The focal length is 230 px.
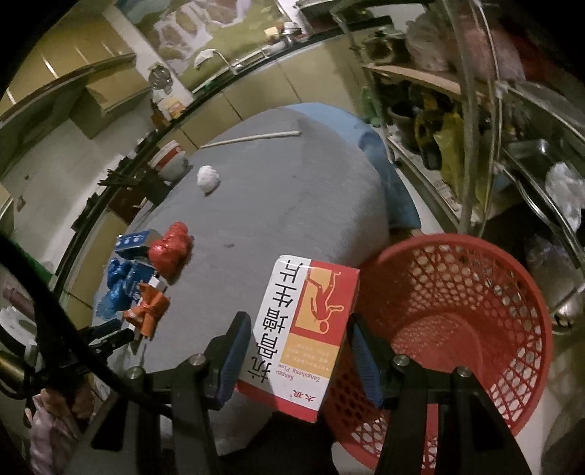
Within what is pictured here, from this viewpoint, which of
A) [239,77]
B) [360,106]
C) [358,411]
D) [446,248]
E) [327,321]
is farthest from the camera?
[360,106]

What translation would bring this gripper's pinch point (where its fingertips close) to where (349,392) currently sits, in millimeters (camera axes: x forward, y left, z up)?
(63, -53, -101)

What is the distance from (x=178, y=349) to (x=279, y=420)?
5.44 inches

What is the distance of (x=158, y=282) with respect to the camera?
11.44 inches

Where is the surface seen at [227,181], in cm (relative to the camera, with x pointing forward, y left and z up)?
(39.3, 12.9, 14.2)

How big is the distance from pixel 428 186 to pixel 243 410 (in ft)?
2.80

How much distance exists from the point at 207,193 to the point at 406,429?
454 mm

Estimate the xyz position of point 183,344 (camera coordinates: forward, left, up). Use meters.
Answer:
(0.218, 0.127, -0.100)

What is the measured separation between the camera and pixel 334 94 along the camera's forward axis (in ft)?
4.07

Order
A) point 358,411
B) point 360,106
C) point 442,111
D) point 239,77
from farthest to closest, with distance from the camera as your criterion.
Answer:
point 360,106
point 239,77
point 442,111
point 358,411

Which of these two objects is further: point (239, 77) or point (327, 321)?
point (239, 77)

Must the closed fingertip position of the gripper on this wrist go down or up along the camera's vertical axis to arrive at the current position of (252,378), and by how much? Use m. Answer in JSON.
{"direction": "down", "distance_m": 0.026}

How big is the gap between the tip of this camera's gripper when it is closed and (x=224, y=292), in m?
0.13

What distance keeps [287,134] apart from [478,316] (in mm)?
441

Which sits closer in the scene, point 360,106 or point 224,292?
point 224,292

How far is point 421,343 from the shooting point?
10.48 inches

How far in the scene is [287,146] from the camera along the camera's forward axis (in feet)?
1.18

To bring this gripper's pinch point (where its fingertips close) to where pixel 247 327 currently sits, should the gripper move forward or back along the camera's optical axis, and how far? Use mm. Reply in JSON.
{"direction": "back", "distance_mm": 22}

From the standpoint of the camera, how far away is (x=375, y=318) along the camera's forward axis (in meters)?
0.26

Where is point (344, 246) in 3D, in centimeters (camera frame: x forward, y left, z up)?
(19.5, -4.2, 0.9)

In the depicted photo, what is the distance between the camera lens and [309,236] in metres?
0.21

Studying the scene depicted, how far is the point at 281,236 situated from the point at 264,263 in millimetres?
33

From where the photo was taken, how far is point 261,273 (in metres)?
0.22

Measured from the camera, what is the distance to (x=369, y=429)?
16.4 cm

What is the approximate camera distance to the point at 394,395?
0.06 meters

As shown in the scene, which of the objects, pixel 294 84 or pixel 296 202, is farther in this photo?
pixel 294 84

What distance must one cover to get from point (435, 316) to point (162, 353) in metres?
0.38
